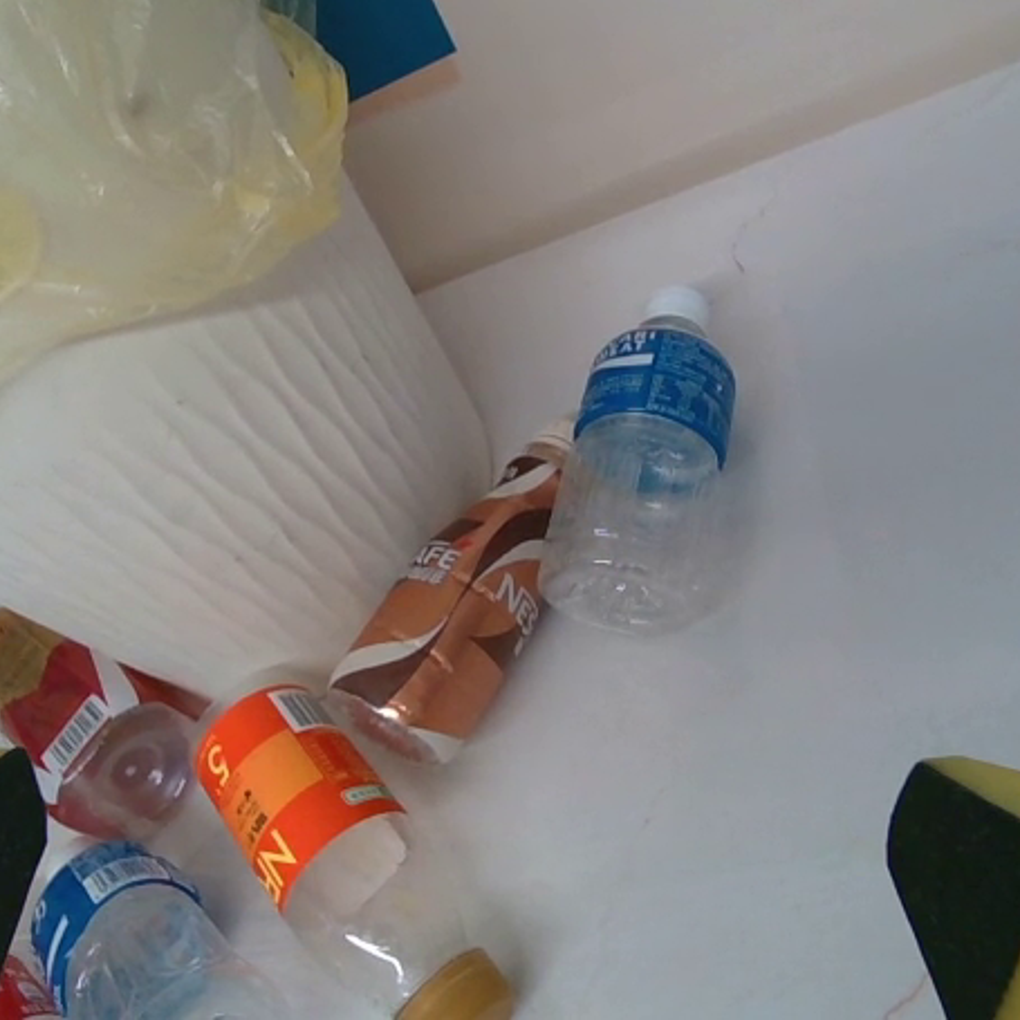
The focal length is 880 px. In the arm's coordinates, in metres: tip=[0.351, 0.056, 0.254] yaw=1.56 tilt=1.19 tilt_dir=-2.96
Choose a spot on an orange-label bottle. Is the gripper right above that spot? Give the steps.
Orange-label bottle: pixel (301, 808)
Spot straight below the gripper: below the picture
Error right in the picture ≈ -0.150 m
Error up in the picture ≈ 0.074 m
Picture right, in the arm's axes = (cos(yaw), sin(yaw)) = (cos(1.56), sin(1.56)) = (0.011, 1.000)
Picture up, in the arm's axes = (-sin(yaw), cos(yaw)) = (-1.000, 0.011)
Move = error right · picture right + error up · picture up = -0.150 · (0.011, 1.000) + 0.074 · (-1.000, 0.011) = (-0.076, -0.149) m
Target = tip + move = (0.351, 0.056) + (-0.076, -0.149) = (0.275, -0.093) m
Distance to move = √((-0.076)² + (-0.149)²) = 0.167 m
Lined up (within 0.02 m)? 0.167 ≥ 0.02, so no
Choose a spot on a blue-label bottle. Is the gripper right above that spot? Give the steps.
Blue-label bottle: pixel (648, 471)
Spot straight below the gripper: below the picture
Error right in the picture ≈ -0.008 m
Error up in the picture ≈ 0.192 m
Picture right, in the arm's axes = (cos(yaw), sin(yaw)) = (cos(1.56), sin(1.56)) = (0.011, 1.000)
Picture up, in the arm's axes = (-sin(yaw), cos(yaw)) = (-1.000, 0.011)
Move = error right · picture right + error up · picture up = -0.008 · (0.011, 1.000) + 0.192 · (-1.000, 0.011) = (-0.192, -0.006) m
Target = tip + move = (0.351, 0.056) + (-0.192, -0.006) = (0.159, 0.050) m
Distance to move = √((-0.192)² + (-0.006)²) = 0.192 m
Lined up (within 0.02 m)? 0.192 ≥ 0.02, so no
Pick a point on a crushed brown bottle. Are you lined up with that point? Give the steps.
Crushed brown bottle: pixel (458, 617)
Spot straight below the gripper: below the picture
Error right in the picture ≈ -0.089 m
Error up in the picture ≈ 0.142 m
Picture right, in the arm's axes = (cos(yaw), sin(yaw)) = (cos(1.56), sin(1.56)) = (0.011, 1.000)
Picture up, in the arm's axes = (-sin(yaw), cos(yaw)) = (-1.000, 0.011)
Move = error right · picture right + error up · picture up = -0.089 · (0.011, 1.000) + 0.142 · (-1.000, 0.011) = (-0.143, -0.087) m
Target = tip + move = (0.351, 0.056) + (-0.143, -0.087) = (0.208, -0.031) m
Distance to move = √((-0.143)² + (-0.087)²) = 0.167 m
Lined up (within 0.02 m)? 0.167 ≥ 0.02, so no
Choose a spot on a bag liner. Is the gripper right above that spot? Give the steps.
Bag liner: pixel (32, 191)
Spot straight below the gripper: below the picture
Error right in the picture ≈ -0.107 m
Error up in the picture ≈ 0.154 m
Picture right, in the arm's axes = (cos(yaw), sin(yaw)) = (cos(1.56), sin(1.56)) = (0.011, 1.000)
Picture up, in the arm's axes = (-sin(yaw), cos(yaw)) = (-1.000, 0.011)
Move = error right · picture right + error up · picture up = -0.107 · (0.011, 1.000) + 0.154 · (-1.000, 0.011) = (-0.155, -0.105) m
Target = tip + move = (0.351, 0.056) + (-0.155, -0.105) = (0.196, -0.049) m
Distance to move = √((-0.155)² + (-0.105)²) = 0.187 m
Lined up (within 0.02 m)? 0.187 ≥ 0.02, so no
